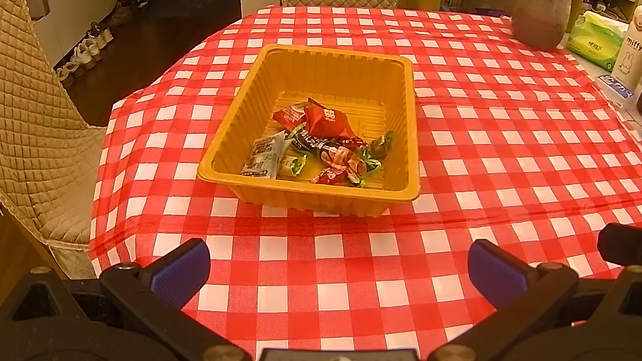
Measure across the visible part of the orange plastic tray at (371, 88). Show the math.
True size: about 21.6 cm
Edge pixels: (222, 121), (417, 139)
Apparent size = sqrt((417 - 222)^2 + (139 - 121)^2) = 196 px
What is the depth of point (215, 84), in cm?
59.6
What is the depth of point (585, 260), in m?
0.375
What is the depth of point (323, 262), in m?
0.374
